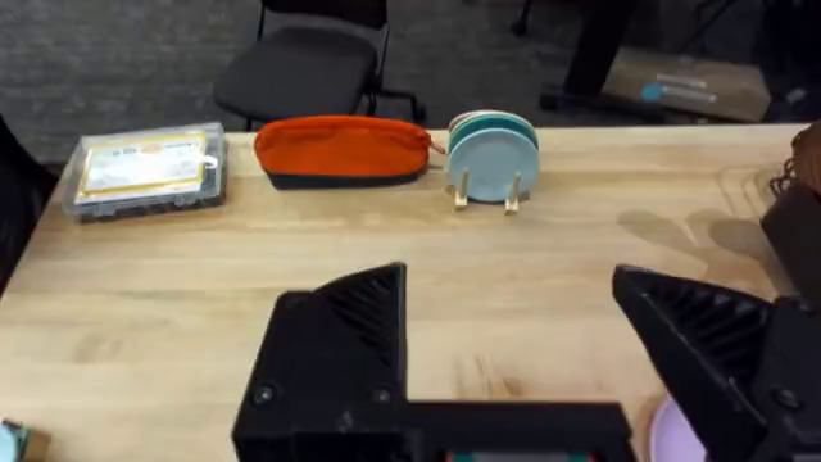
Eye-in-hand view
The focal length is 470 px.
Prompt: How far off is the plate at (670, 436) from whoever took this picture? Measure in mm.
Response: The camera is 480 millimeters from the plate at (670, 436).

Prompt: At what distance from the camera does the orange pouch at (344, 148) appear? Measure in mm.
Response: Depth: 615 millimeters.

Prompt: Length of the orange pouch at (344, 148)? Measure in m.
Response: I make the orange pouch at (344, 148) about 0.235 meters.

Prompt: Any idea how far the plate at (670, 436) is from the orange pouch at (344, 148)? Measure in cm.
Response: Close to 49.7 centimeters.

